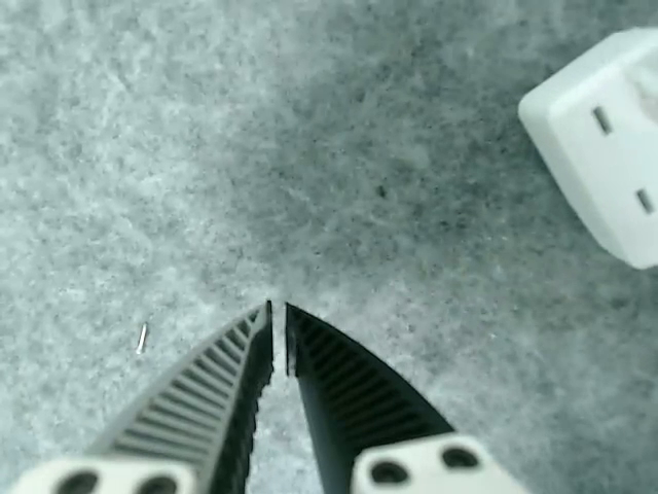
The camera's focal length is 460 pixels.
Find the distance between the spot at pixel (78, 49) and the camera.
A) 66 mm B) 120 mm
B
Can you tell me whether the spot at pixel (510, 95) or the spot at pixel (573, 402) is closer to the camera?
A) the spot at pixel (510, 95) B) the spot at pixel (573, 402)
A
What depth would a depth sensor at the camera report for the spot at pixel (531, 87)?
A) 76 mm B) 113 mm
B
How much distance separates the camera from the spot at pixel (417, 220)?
A) 125 mm B) 269 mm
A
Judging from the image, how far is the spot at pixel (573, 402) from the spot at pixel (531, 87)?
A) 430 mm B) 199 mm C) 92 mm
C
Range to the spot at pixel (427, 65)?
A) 63 mm B) 113 mm C) 202 mm D) 35 mm
B
Can you tell how far the spot at pixel (643, 339) is from the camera?
A) 251 mm B) 131 mm
B
